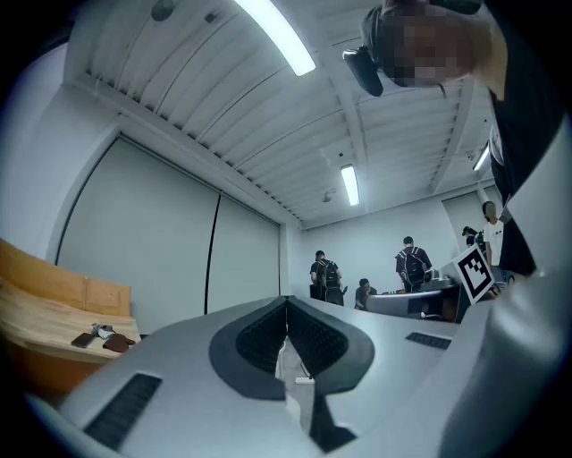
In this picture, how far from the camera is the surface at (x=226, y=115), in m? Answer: It's 1.309 m away.
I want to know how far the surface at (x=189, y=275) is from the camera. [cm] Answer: It's 144.2 cm away.
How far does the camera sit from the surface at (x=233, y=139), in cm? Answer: It's 165.1 cm away.
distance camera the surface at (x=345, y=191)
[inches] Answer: The depth is 113.2 in.
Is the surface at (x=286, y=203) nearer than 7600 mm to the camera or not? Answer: yes
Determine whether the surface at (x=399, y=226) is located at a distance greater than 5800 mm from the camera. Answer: no
